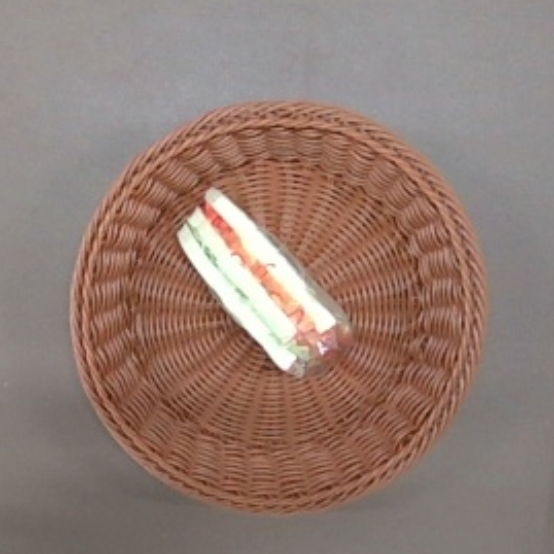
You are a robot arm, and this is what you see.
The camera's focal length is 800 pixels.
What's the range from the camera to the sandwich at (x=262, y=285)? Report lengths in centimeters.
51 centimeters
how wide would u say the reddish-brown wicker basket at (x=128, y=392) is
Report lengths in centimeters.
29 centimeters
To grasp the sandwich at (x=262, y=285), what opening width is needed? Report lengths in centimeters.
5 centimeters
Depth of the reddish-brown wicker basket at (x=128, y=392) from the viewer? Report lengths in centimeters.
60 centimeters
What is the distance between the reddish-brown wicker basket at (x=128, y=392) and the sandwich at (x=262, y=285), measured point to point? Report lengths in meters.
0.15 meters
